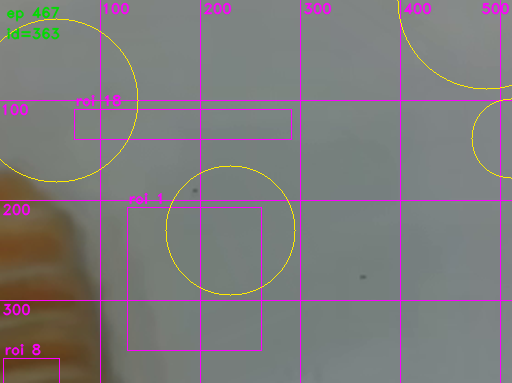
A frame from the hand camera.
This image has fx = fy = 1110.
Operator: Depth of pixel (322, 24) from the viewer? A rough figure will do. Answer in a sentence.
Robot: Pixel (322, 24) sits about 402 mm away.
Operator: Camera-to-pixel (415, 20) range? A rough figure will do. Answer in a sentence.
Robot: That's 397 mm.
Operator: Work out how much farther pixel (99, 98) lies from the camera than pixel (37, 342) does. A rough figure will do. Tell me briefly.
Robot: About 74 mm further away.
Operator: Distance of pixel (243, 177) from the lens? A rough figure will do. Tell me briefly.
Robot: Approximately 382 mm.
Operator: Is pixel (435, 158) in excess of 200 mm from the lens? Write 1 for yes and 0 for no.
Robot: 1
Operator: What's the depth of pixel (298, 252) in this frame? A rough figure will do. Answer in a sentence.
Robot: I'd say 368 mm.
